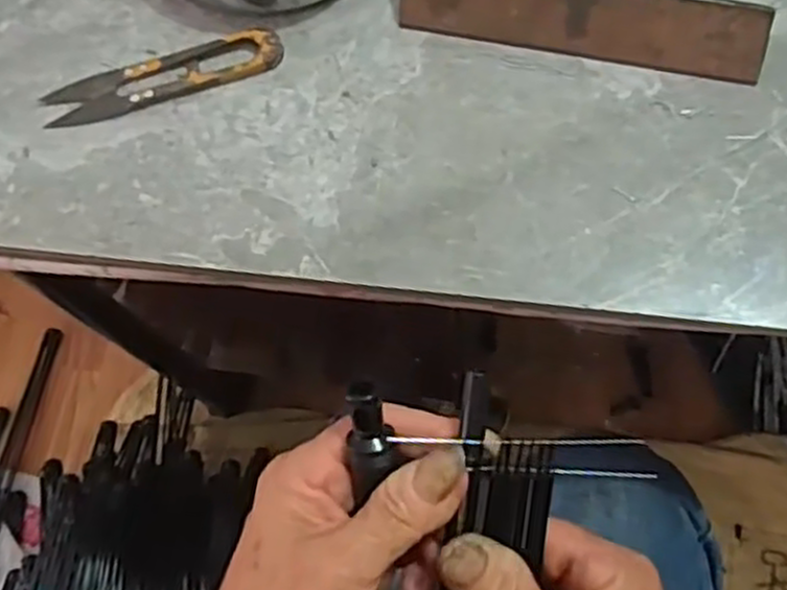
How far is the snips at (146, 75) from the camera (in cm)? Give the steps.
Opposite edges: (40, 104), (276, 34)
Physical span ~ 12.2 cm
Span in the image = sqrt((276 - 40)**2 + (104 - 34)**2) = 246 px
Focal length ~ 810 px
Depth = focal length * physical span / span in the image = 810 * 12.2 / 246 = 40.2 cm
